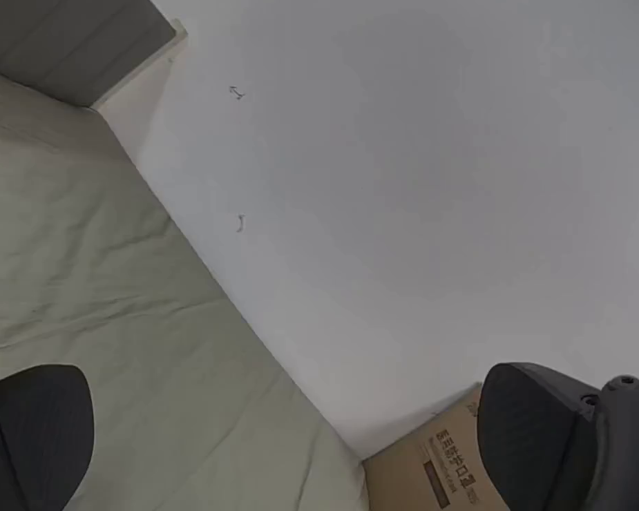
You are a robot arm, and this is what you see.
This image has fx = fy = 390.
Check: point 282,103 nearer than 50 cm to camera?
=> nope
Check: point 228,202 nearer than 200 cm to camera?
=> yep
Check: point 477,34 nearer than 70 cm to camera?
=> nope
Check: point 387,167 nearer than 70 cm to camera?
=> nope
Check: point 166,452 nearer than 33 cm to camera?
=> nope
Check: point 588,185 nearer than 90 cm to camera?
=> nope
Can you tell how far point 401,156 is from the camera? Tell me briefly.
=> Around 115 cm.
